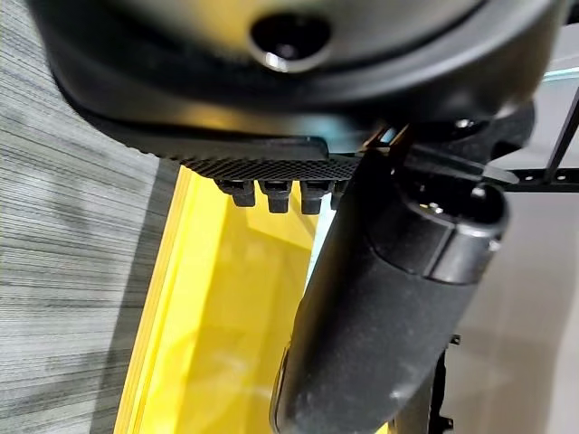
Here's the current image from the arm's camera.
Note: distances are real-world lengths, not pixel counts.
the spot at x=270, y=16 to the spot at x=149, y=416 dist:
601 millimeters.
farthest of the spot at x=149, y=416 and the spot at x=116, y=409:
The spot at x=116, y=409.
nearer of the spot at x=67, y=232 and the spot at x=207, y=71:
The spot at x=207, y=71.
depth margin the spot at x=154, y=395 over the spot at x=270, y=16:
419 millimeters.
